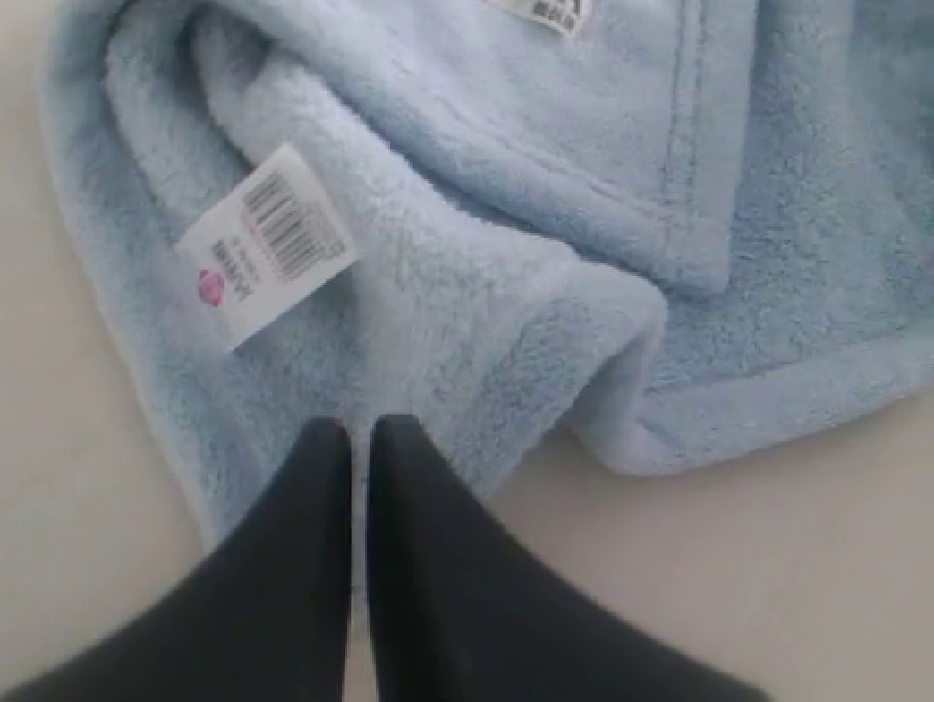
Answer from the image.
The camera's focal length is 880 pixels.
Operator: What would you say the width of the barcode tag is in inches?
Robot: About 1.5 in.
